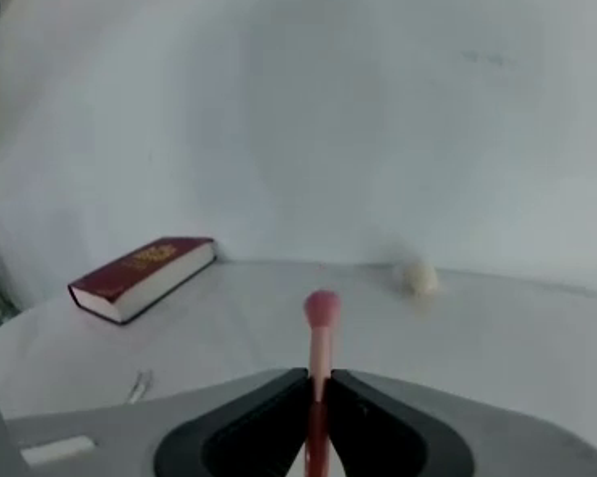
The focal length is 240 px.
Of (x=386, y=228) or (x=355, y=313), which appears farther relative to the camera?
(x=386, y=228)

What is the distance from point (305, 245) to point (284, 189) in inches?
3.97

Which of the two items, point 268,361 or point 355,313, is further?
point 355,313

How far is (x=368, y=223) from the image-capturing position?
367 millimetres

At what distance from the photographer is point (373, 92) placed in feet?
0.986

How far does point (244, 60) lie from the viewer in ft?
1.105

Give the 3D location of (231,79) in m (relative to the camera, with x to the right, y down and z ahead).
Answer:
(-0.111, -0.255, 0.354)

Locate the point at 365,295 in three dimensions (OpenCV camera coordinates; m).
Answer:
(0.089, 0.077, 0.314)

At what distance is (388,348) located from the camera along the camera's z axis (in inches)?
8.69

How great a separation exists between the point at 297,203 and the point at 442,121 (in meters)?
0.248

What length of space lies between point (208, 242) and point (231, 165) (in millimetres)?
153

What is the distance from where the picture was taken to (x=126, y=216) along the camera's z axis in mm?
539

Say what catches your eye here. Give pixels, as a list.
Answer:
- makeup brush (317,329)

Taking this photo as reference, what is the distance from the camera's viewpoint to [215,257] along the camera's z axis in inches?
19.11

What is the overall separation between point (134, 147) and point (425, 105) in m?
0.547

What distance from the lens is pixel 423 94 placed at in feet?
0.916

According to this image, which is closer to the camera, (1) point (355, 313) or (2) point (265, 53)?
(1) point (355, 313)

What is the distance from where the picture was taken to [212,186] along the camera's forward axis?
1.420 feet
